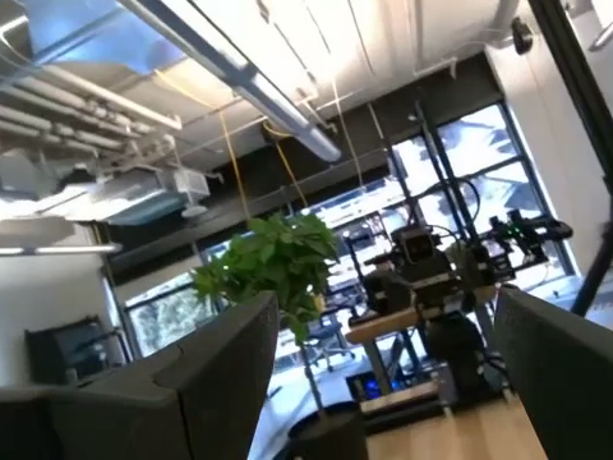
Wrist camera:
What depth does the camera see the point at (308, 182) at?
About 4.85 m.

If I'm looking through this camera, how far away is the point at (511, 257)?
Estimated at 2.03 m.

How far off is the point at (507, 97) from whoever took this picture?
Around 4.04 m.

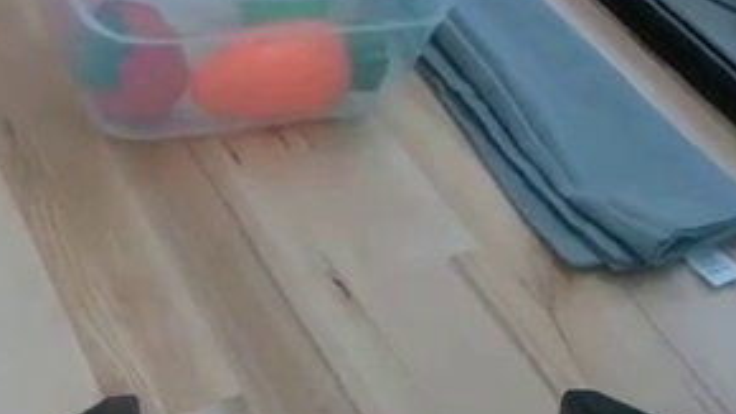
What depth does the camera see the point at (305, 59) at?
About 0.34 m.

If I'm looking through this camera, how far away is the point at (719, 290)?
Estimated at 0.40 m.

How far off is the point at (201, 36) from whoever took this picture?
Around 0.30 m.

